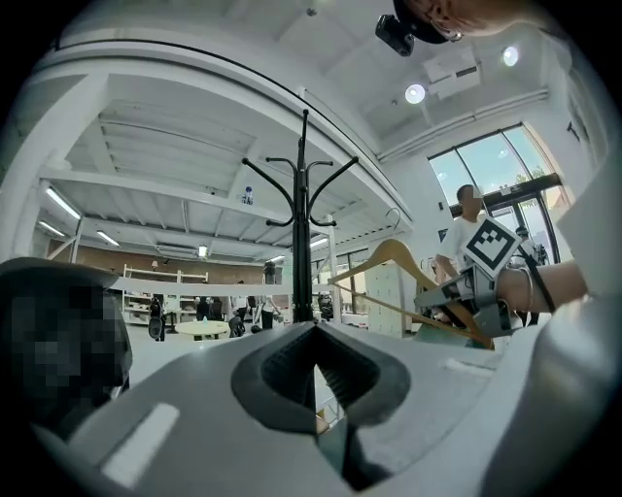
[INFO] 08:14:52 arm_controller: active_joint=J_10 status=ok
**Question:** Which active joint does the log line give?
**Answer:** The active joint is J_10.

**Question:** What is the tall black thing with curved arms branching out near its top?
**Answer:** It is a coat stand.

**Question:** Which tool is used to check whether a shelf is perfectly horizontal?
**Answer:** A spirit level

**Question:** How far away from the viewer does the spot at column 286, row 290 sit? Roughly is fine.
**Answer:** Roughly 0.7 meters

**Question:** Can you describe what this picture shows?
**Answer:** A fisheye view from a gripper shows a black coat stand in a bright, white-ceilinged room, with a wooden hanger held by another gripper on the right and people around.

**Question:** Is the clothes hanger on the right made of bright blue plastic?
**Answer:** No, the hanger is a light brown wooden one.

